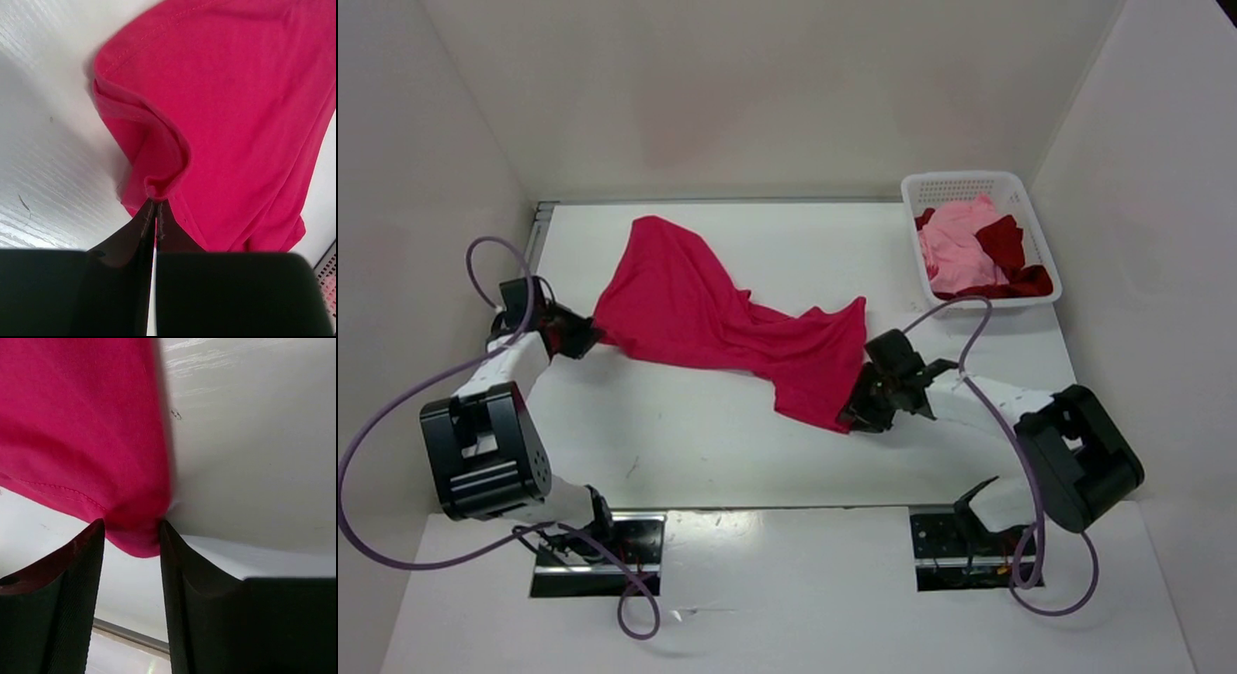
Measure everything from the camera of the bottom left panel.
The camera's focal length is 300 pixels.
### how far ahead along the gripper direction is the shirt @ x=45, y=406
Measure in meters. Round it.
0.03 meters

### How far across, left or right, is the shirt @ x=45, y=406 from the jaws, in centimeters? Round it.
4 centimeters left

